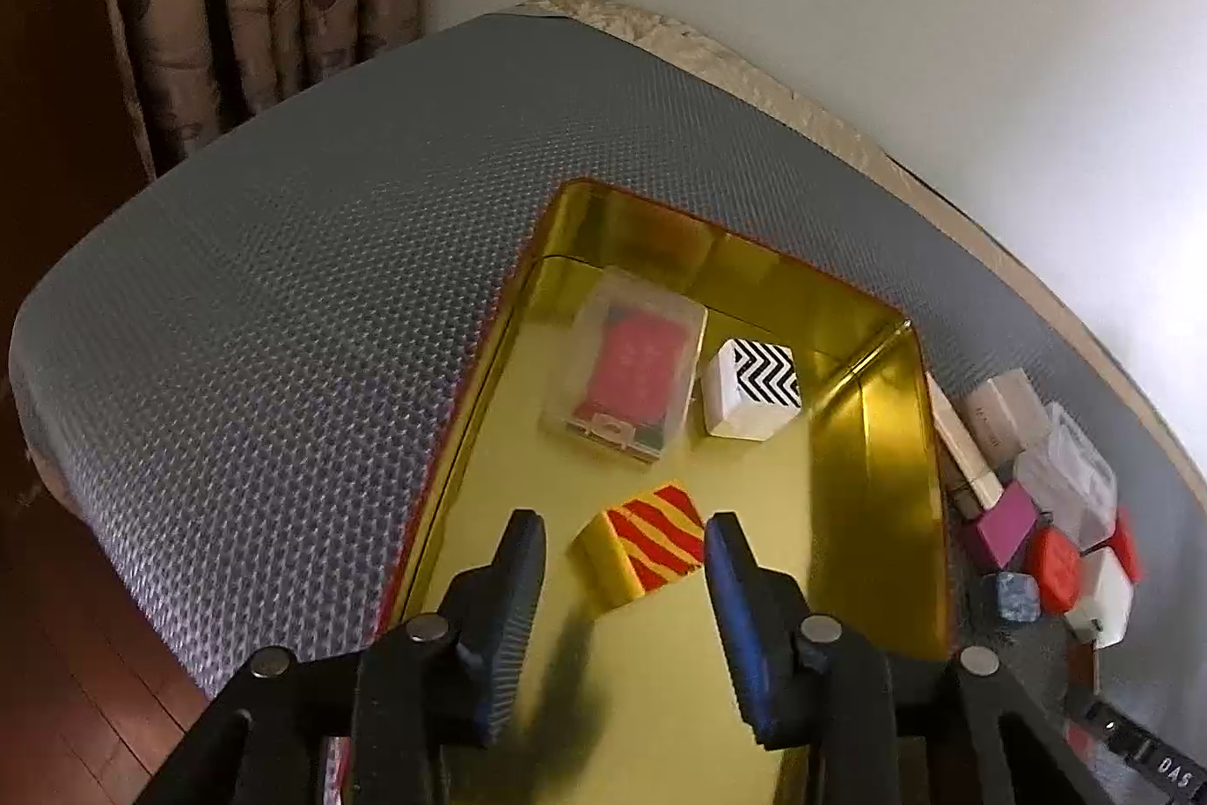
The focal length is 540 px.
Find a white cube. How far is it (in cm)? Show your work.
Pixel: (751, 394)
Endpoints: (751, 340), (751, 439)
Apparent span = 439 - 340 = 99 px
Physical span ≈ 4.0 cm
Distance from the camera = focal length × physical span / apparent span = 540 × 4.0 / 99 = 21.8 cm
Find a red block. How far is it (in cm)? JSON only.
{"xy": [1054, 561], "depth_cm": 22.0}
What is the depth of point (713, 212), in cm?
31.0
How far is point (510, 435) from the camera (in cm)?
19.9
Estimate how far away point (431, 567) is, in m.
0.164
